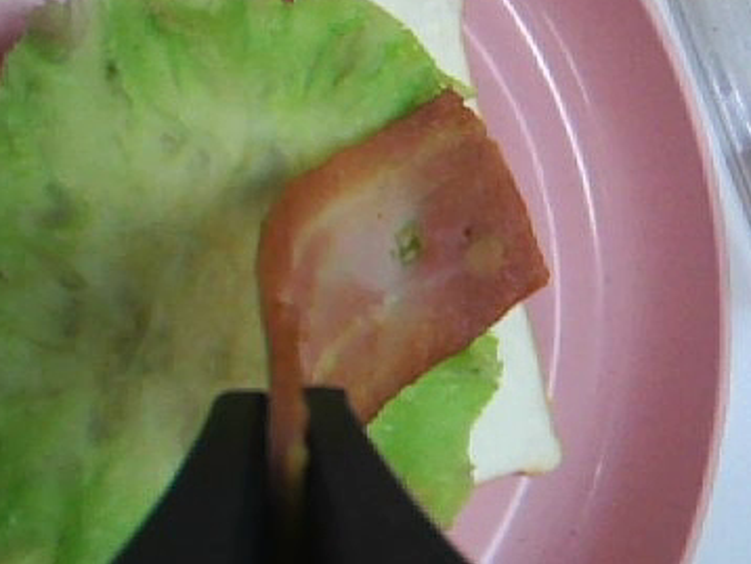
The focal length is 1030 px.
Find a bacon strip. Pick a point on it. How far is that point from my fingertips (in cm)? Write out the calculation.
Where the fingertips would meet: at (272, 463), depth ≈ 12.1 cm
Bacon strip: at (399, 248), depth ≈ 17.6 cm
Ahead = object depth − fingertip depth = 17.6 − 12.1 = 5.5 cm
Right of the fingertips ≈ 2.2 cm
Down from the fingertips ≈ -2.2 cm
Total distance = √(ahead² + right² + down²) = √(5.5² + 2.2² + (-2.2)²) = 6.3 cm
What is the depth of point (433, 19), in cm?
20.7
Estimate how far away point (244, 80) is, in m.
0.176
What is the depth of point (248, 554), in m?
0.084
